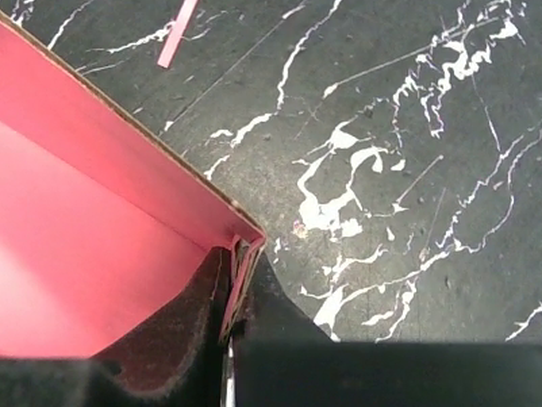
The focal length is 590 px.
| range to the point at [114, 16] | 8.6 inches |
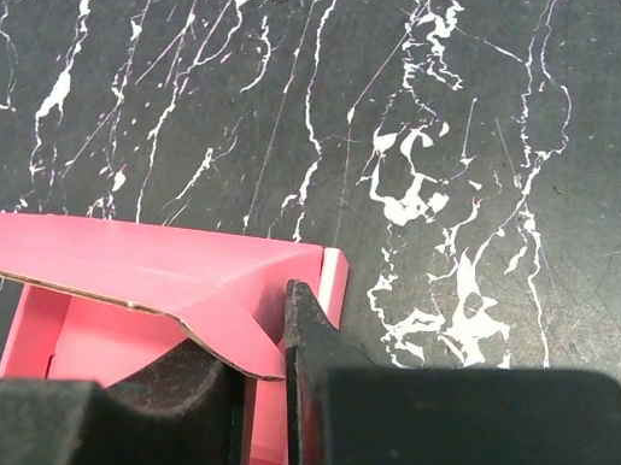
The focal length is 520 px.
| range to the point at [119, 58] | 10.4 inches |
